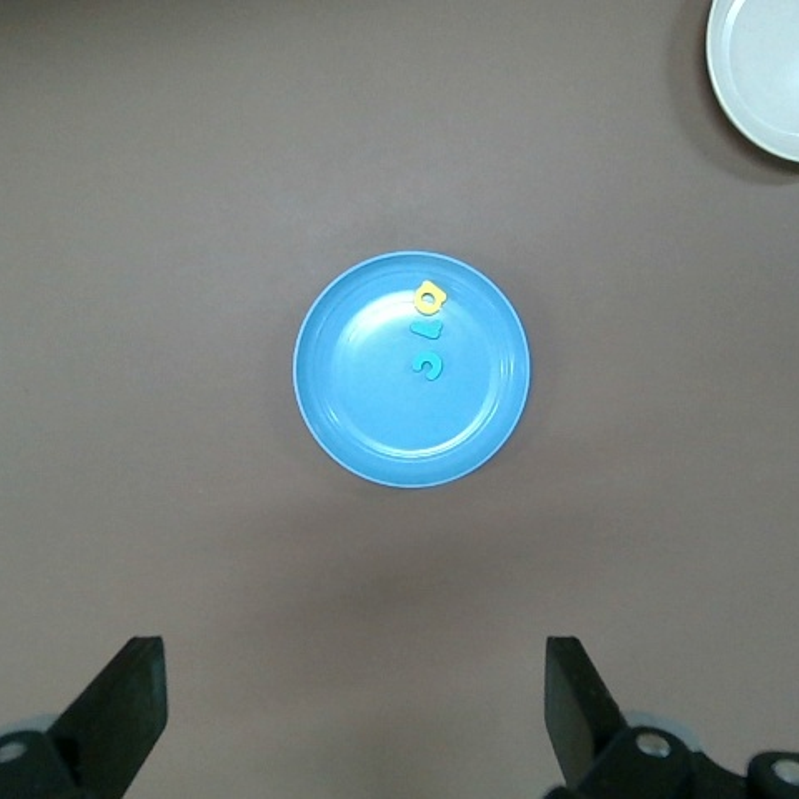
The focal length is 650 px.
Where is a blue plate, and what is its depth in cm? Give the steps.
Position in the image: (413, 383)
Edges: (411, 252), (411, 486)
Apparent size = 486 − 252 = 234 px
True size ≈ 19.7 cm
Depth = focal length × true size ÷ apparent size = 650 × 19.7 ÷ 234 = 54.7 cm
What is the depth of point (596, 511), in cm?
57.8
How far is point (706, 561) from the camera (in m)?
0.583
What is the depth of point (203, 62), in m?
0.534
